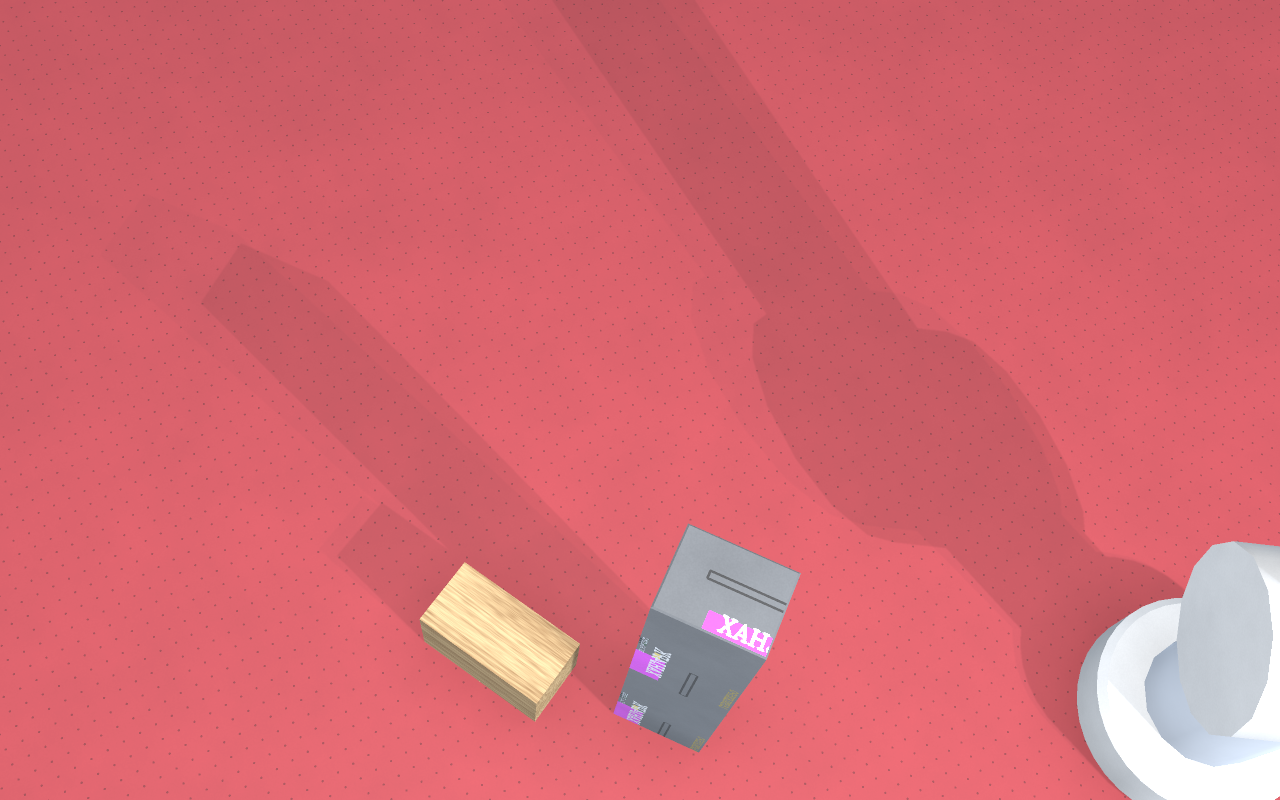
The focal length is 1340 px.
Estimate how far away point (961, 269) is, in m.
0.830
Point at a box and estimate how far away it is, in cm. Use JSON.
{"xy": [704, 637], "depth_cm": 51.9}
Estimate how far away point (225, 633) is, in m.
0.696
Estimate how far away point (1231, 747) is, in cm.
64.4
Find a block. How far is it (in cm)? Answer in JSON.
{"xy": [499, 641], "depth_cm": 66.3}
